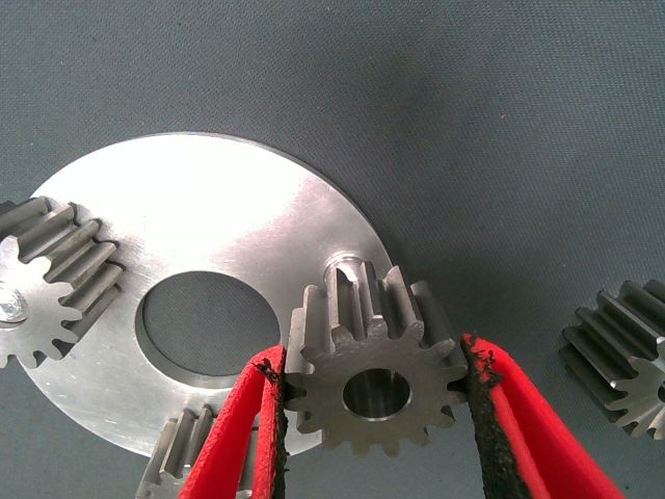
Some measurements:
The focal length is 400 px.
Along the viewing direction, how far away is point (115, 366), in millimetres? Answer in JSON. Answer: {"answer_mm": 142}
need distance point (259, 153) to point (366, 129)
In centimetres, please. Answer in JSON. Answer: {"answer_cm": 3}
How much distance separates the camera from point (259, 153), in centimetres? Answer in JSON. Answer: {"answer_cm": 11}
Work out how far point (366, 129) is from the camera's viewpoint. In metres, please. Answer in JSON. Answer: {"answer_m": 0.12}
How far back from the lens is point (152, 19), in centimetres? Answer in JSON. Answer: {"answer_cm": 11}
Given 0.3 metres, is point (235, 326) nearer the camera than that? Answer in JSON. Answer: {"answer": true}
